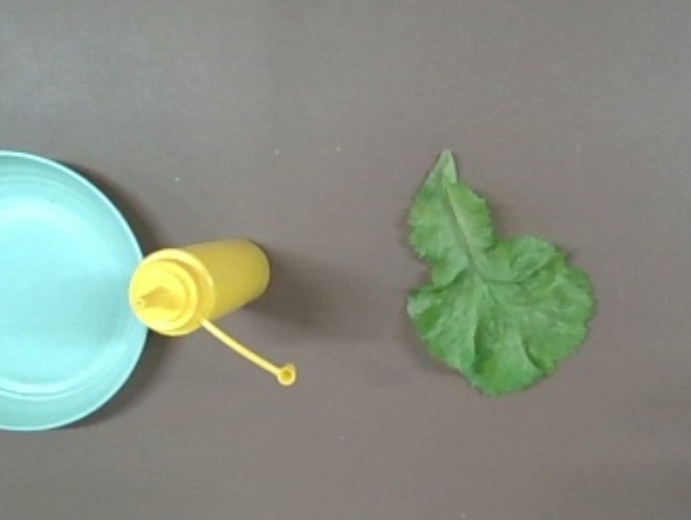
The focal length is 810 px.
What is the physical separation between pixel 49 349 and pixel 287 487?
0.660ft

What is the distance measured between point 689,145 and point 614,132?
0.052m

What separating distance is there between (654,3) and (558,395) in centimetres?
27.6

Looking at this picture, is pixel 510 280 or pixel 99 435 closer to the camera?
pixel 510 280

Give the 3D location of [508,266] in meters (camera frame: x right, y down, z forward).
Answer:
(0.113, 0.005, 0.551)

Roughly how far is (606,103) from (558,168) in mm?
54

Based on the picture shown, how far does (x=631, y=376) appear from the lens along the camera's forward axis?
0.556 meters

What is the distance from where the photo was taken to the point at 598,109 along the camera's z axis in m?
0.544

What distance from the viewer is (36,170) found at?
1.917 ft

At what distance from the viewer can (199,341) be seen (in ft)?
1.961

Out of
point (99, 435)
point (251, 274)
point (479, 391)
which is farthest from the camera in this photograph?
point (99, 435)

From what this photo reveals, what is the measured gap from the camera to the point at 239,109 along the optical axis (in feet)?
1.900

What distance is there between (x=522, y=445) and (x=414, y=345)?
0.354 feet

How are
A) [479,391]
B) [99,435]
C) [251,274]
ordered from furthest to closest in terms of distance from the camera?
[99,435]
[479,391]
[251,274]

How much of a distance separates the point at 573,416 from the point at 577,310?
7.9 centimetres

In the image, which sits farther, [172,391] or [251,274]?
[172,391]

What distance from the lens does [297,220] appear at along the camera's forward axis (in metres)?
0.580

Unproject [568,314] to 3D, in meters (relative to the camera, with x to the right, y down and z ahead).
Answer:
(0.157, 0.038, 0.553)

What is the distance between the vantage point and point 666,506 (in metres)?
0.560

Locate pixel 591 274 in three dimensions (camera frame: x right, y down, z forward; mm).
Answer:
(173, 10, 555)

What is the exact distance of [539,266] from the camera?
0.548 metres

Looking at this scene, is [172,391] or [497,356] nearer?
[497,356]

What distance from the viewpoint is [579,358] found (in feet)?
1.839
